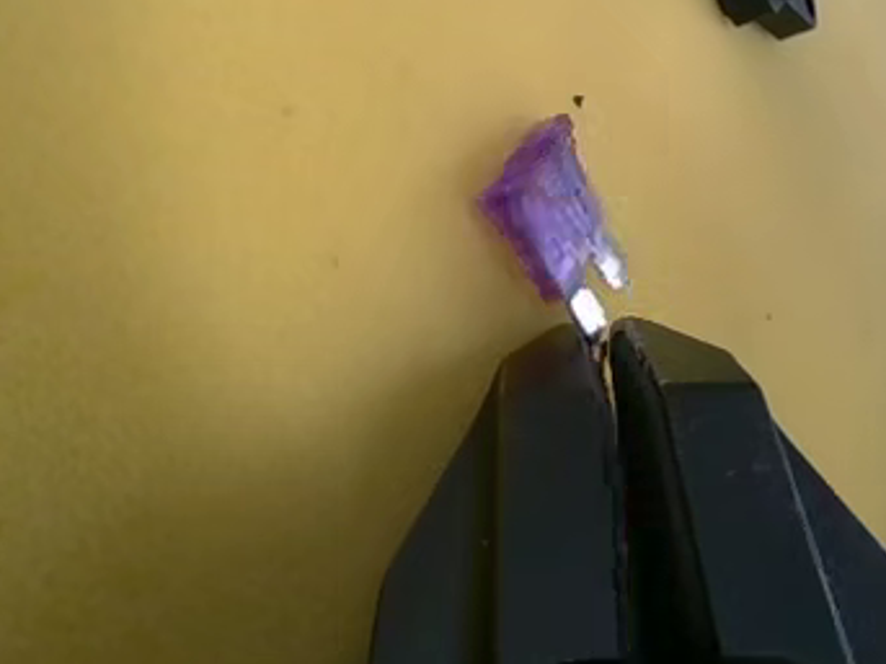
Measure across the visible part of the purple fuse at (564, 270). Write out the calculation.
Real size ≈ 2.1 cm
Edge pixels: (519, 147), (590, 338)
Apparent size = √((590 - 519)² + (338 - 147)²) = 204 px
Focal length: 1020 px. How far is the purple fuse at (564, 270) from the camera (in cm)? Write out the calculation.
Distance from the camera = focal length · real size / apparent size = 1020 · 2.1 / 204 = 10.5 cm
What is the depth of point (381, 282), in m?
0.089
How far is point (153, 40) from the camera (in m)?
0.076
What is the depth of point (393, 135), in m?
0.095
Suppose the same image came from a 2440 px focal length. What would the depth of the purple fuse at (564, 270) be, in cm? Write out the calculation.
Distance from the camera = focal length · real size / apparent size = 2440 · 2.1 / 204 = 25.1 cm
